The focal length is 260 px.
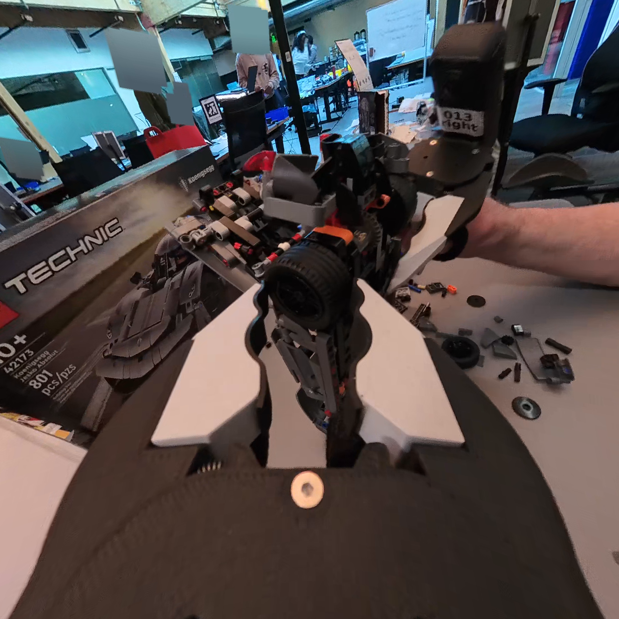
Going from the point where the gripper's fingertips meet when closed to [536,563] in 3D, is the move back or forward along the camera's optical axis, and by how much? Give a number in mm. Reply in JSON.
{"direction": "back", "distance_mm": 108}

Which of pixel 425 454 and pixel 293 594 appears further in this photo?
pixel 425 454

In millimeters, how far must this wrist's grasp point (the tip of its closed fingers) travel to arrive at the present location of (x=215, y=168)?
384

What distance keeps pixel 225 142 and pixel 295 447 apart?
304.8cm

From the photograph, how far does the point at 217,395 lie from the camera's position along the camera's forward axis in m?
0.072

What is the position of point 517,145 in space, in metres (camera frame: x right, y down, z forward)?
(1.379, -1.084, 1.718)

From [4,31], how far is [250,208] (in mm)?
8108

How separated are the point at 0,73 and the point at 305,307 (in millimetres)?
7795

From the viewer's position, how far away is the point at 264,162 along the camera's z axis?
0.596 ft

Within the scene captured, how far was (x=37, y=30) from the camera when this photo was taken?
15.215ft

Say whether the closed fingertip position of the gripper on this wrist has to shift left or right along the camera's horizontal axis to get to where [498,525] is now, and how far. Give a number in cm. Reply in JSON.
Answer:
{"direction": "right", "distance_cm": 3.5}

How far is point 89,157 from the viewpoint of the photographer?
100.53 inches

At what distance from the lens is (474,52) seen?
16.9 cm

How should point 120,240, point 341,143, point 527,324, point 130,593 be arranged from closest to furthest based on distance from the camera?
1. point 130,593
2. point 341,143
3. point 120,240
4. point 527,324

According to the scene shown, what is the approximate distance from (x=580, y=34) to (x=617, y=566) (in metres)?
5.848

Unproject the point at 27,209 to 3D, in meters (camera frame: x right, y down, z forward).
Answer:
(-1.229, -0.434, 1.130)

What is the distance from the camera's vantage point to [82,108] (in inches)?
195.71

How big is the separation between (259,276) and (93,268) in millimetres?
230

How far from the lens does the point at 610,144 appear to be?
1.551 meters

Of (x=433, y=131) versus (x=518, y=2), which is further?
(x=433, y=131)

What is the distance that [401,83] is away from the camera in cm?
460.4

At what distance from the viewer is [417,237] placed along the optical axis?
0.710 feet

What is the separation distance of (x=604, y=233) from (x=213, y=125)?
4.519 meters

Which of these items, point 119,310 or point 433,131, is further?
point 433,131

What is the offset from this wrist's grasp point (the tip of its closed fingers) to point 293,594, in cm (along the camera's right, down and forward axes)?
(-0.2, 5.7, -11.4)

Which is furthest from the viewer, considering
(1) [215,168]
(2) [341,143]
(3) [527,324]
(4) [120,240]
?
(1) [215,168]

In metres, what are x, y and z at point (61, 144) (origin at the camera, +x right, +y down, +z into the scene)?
(-4.678, -3.120, 4.904)
